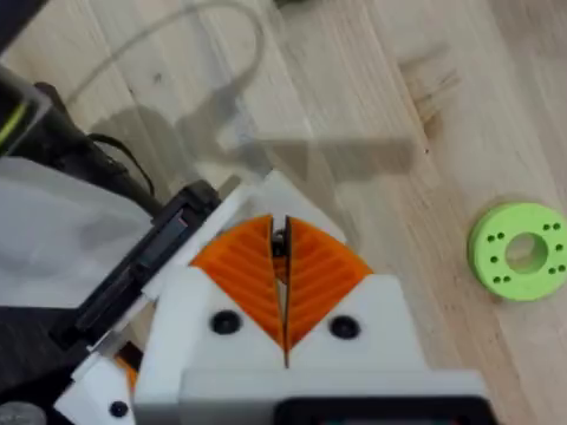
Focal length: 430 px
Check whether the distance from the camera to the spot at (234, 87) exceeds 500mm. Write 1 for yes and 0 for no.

0

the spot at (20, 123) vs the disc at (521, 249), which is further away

The disc at (521, 249).

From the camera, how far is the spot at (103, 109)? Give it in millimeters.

384mm.

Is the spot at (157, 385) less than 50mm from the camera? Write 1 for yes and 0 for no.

0

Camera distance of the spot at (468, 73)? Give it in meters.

0.381m.

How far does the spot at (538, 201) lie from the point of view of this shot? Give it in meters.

0.396m.

